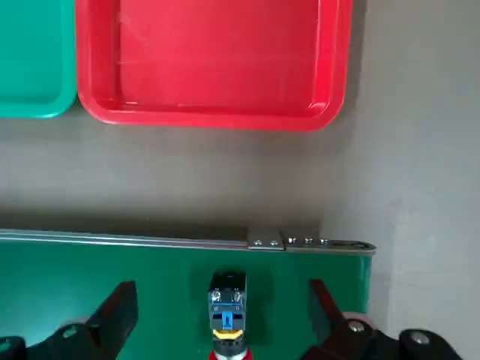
What is the full left/right, up/down, forward/back move of the jaws toward the green tray at x=37, y=29?
=> 21.0 centimeters left / 19.8 centimeters up / 17.7 centimeters forward
Where does the red tray at x=234, y=64 lie vertically with respect to the gripper's line of approach, according to the wrist camera?
=> 16.0 centimeters up
How far is the red tray at x=234, y=64 displaced sideways from the gripper fingers?
=> 0.1 centimeters right
Checking: how far is the red tray at x=234, y=64 from my camera right now?
=> 30.4 centimeters
